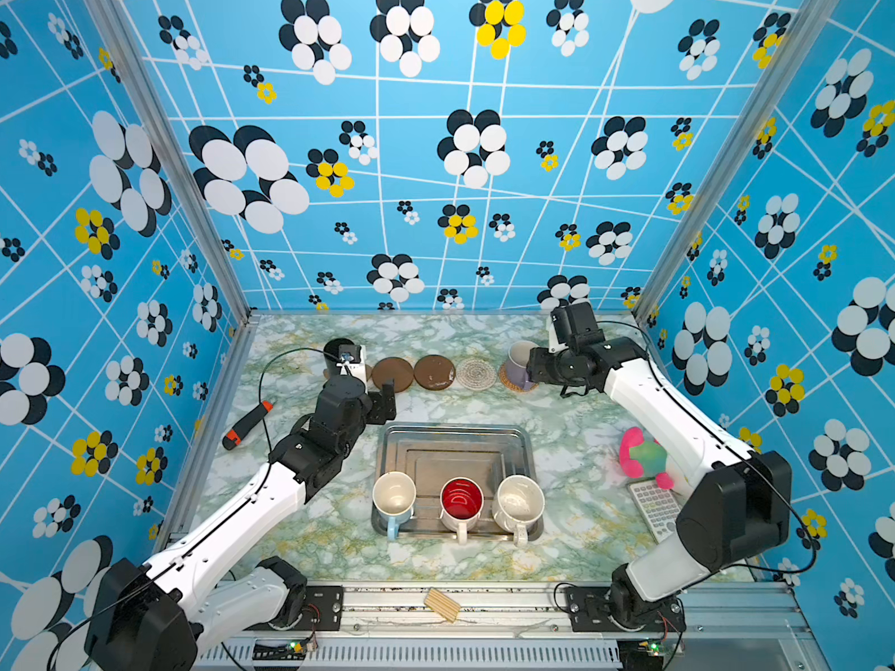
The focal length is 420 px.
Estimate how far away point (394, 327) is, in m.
1.20
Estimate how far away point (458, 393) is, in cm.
105.1
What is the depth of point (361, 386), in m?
0.61
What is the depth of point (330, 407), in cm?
57.1
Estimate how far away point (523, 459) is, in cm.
93.2
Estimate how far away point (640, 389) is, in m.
0.55
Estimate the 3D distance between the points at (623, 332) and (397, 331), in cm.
64.2
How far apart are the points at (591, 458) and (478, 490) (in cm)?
30.3
